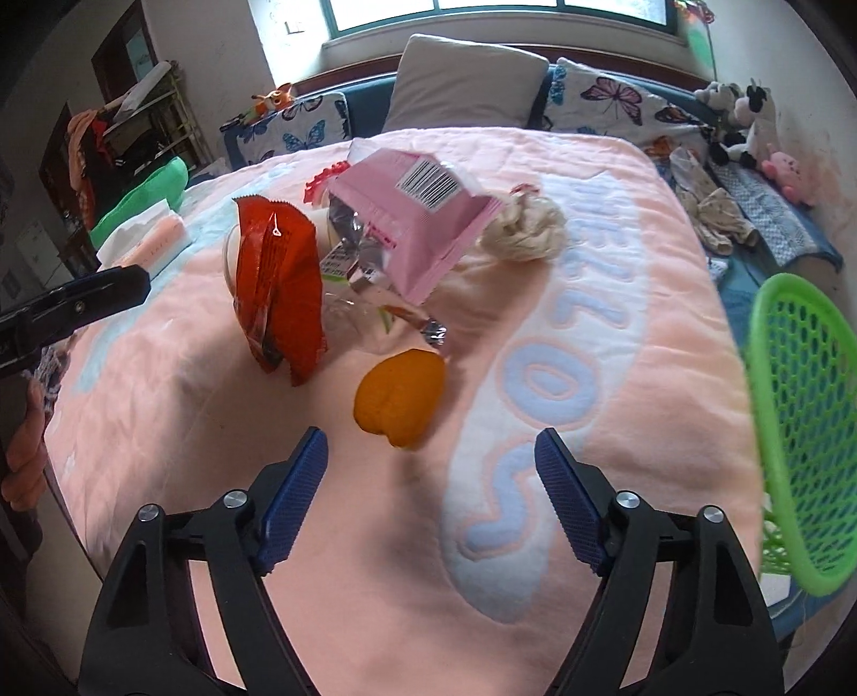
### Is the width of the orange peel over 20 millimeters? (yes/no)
Yes

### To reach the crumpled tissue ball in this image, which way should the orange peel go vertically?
up

